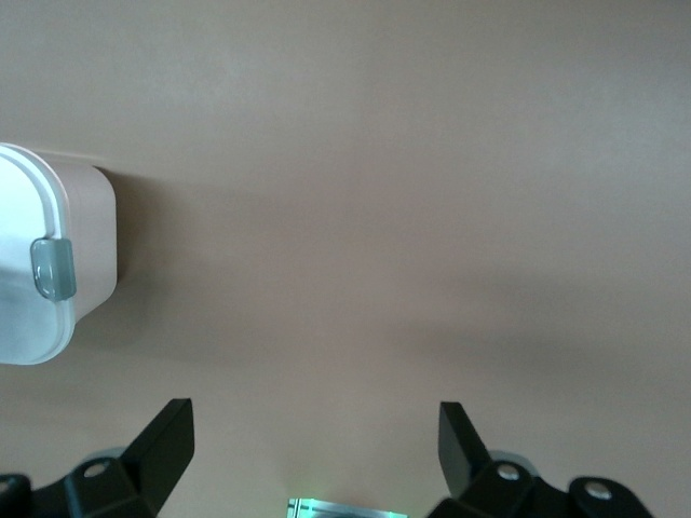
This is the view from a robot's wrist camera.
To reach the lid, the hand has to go left.
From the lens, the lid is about 419 millimetres away.
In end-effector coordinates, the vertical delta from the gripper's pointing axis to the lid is 26 millimetres up.
